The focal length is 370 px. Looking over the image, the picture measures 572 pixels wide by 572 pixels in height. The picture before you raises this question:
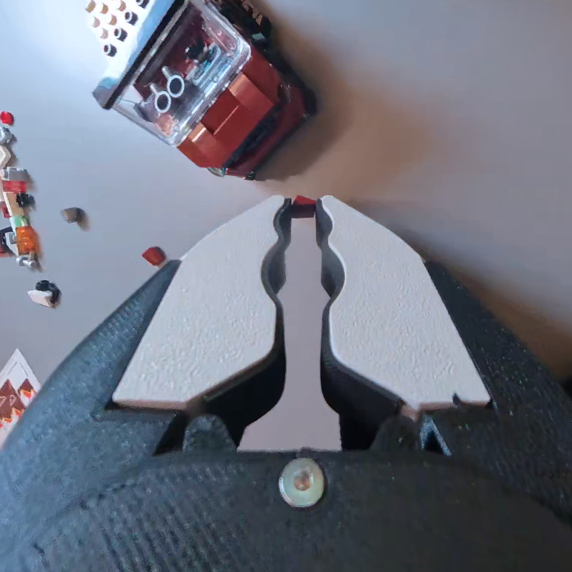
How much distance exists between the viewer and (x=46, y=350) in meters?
0.264

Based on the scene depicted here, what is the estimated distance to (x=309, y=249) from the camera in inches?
6.57

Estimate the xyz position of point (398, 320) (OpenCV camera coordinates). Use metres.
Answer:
(0.024, 0.006, 0.080)

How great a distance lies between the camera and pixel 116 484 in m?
0.056

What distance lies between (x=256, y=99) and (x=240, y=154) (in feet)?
0.079

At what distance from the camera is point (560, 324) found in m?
0.132

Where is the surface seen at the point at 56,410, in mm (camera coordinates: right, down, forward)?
(-37, 19, 68)

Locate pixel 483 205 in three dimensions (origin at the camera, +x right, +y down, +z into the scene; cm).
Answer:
(7.4, -3.2, 13.2)

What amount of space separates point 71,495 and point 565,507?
0.222 feet

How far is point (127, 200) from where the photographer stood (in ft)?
0.679

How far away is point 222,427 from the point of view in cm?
6.4

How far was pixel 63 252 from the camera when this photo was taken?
0.781 feet

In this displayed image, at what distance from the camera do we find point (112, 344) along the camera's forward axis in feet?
0.255

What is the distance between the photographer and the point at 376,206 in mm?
149
